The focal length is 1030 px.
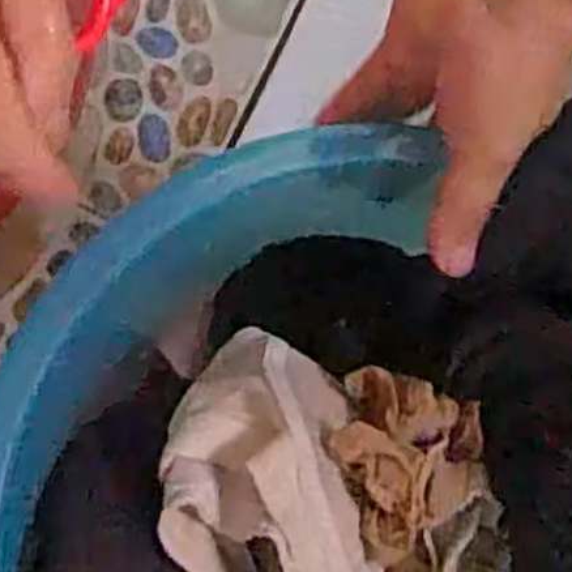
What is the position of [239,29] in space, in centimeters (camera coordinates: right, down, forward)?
(-3.4, -18.9, 74.3)

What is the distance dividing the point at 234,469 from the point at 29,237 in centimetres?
34.5

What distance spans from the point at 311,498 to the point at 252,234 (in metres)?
0.17

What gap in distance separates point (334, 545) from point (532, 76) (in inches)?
7.52

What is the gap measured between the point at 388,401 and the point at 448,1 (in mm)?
166

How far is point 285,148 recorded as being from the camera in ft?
1.39

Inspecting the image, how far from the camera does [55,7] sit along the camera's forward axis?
299 mm

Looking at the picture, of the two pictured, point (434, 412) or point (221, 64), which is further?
point (221, 64)

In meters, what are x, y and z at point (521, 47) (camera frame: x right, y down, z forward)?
(0.083, -0.084, 0.358)

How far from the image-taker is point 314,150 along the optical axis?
0.42 meters

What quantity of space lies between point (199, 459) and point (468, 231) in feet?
0.47

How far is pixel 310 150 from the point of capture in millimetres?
423

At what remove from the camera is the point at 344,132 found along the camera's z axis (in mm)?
420

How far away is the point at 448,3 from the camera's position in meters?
0.37

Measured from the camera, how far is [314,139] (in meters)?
0.42

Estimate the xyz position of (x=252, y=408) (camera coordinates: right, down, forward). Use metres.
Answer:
(-0.014, 0.050, 0.434)

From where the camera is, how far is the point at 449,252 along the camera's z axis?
1.353ft

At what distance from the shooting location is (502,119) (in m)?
0.38

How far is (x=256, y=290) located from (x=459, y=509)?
16.1cm
